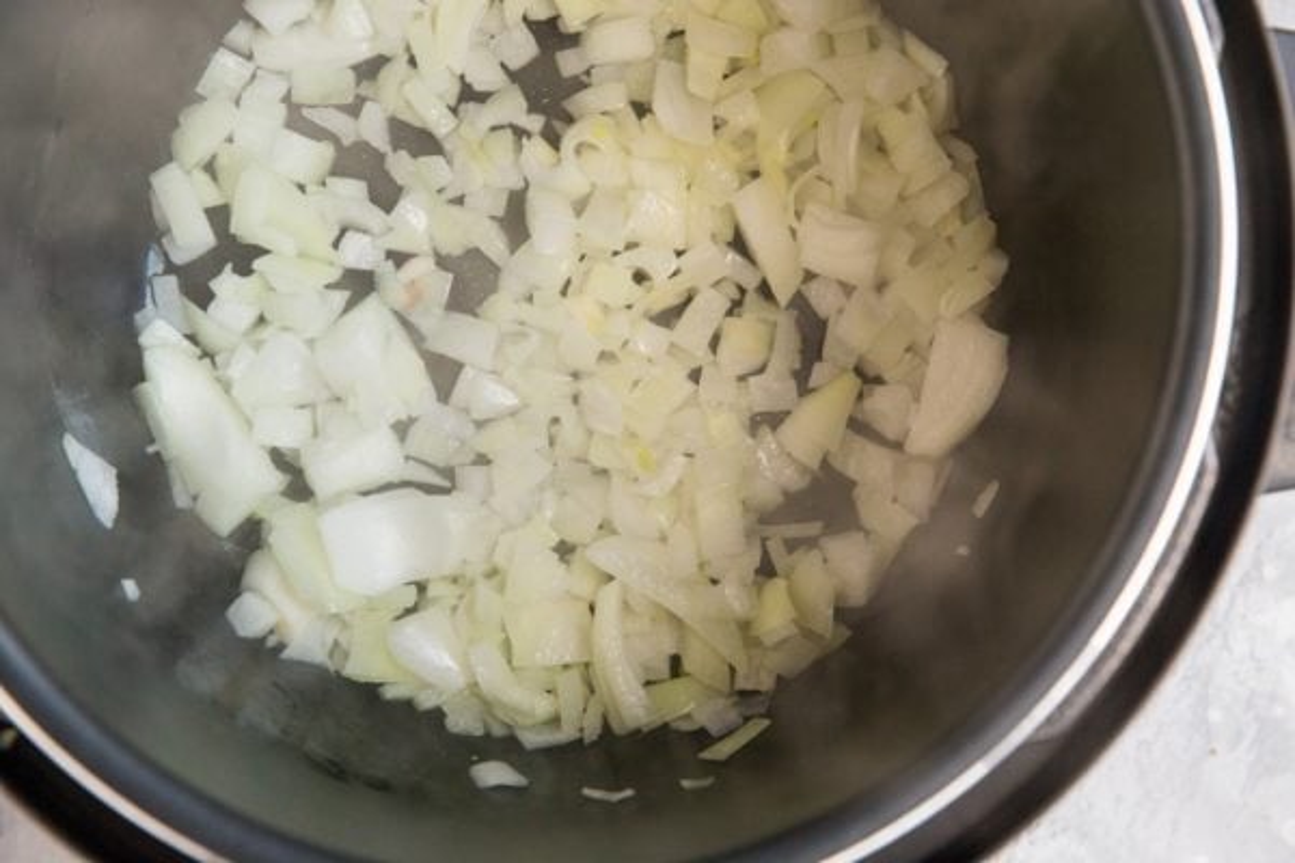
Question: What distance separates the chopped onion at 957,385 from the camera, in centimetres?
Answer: about 41.4 cm

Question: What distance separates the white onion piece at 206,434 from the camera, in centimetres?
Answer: about 42.7 cm

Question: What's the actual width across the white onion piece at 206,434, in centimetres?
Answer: about 1.8 cm

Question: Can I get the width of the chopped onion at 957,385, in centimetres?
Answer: about 1.5 cm

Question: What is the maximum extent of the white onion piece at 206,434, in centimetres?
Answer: about 4.1 cm

